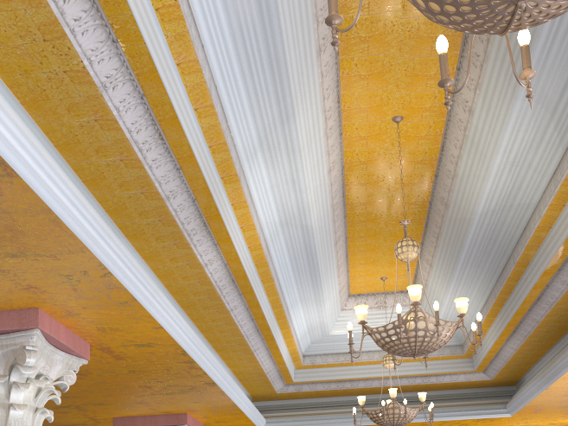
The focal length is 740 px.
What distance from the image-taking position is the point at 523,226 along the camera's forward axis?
23.6ft

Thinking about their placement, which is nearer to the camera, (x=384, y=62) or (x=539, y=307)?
(x=384, y=62)

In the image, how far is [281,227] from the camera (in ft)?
24.0

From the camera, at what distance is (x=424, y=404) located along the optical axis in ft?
37.9

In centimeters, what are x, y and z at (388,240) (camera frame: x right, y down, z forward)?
(125, 33, 908)

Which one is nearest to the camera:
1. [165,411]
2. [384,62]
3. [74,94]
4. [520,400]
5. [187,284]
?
[74,94]

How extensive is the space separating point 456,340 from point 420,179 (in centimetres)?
422

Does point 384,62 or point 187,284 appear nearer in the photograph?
point 384,62

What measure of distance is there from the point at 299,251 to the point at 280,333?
1877 mm

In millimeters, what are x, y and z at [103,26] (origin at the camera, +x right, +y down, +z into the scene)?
(-847, -839, 3842)

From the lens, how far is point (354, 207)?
8.22 metres

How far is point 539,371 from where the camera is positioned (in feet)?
31.7

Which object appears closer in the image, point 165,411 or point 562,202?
point 562,202

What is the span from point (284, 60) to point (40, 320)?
252cm

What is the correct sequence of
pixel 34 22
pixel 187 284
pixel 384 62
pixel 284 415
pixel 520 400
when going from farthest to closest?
pixel 284 415 > pixel 520 400 > pixel 187 284 > pixel 384 62 > pixel 34 22

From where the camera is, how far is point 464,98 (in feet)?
20.5

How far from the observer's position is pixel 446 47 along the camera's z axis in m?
2.76

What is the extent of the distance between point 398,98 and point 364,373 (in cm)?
585

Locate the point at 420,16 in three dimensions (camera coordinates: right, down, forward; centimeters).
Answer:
(93, -128, 558)

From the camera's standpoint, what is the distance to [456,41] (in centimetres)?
582

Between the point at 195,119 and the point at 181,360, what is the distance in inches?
117

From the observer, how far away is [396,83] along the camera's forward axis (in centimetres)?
625

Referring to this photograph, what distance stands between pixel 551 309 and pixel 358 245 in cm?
239
